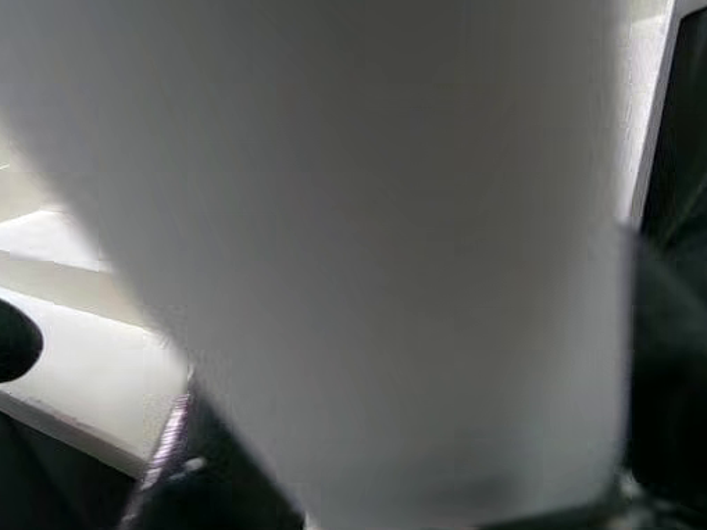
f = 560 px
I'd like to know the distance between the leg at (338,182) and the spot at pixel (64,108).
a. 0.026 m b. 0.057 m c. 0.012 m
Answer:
a. 0.026 m
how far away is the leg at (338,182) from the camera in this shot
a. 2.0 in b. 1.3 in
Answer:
a. 2.0 in
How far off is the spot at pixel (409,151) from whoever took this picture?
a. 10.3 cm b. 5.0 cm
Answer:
b. 5.0 cm
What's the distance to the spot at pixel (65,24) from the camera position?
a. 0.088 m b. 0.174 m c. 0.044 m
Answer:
c. 0.044 m
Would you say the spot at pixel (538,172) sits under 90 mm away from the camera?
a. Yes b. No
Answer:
a. Yes
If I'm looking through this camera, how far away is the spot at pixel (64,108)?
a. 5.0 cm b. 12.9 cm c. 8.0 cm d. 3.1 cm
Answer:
a. 5.0 cm
